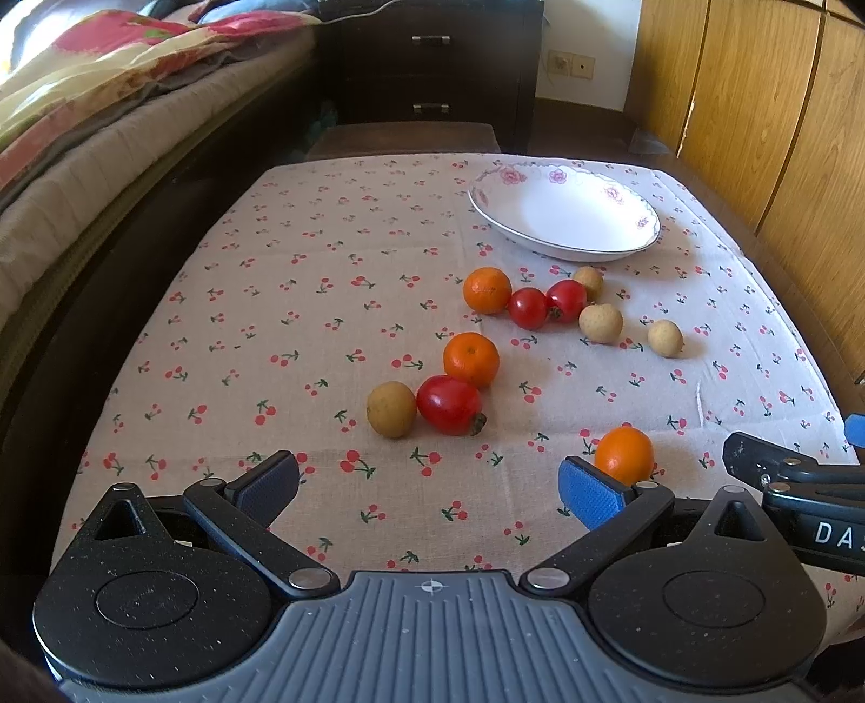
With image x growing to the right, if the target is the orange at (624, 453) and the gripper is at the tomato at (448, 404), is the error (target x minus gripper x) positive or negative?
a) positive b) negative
a) positive
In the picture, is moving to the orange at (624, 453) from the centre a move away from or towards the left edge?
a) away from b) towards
a) away from
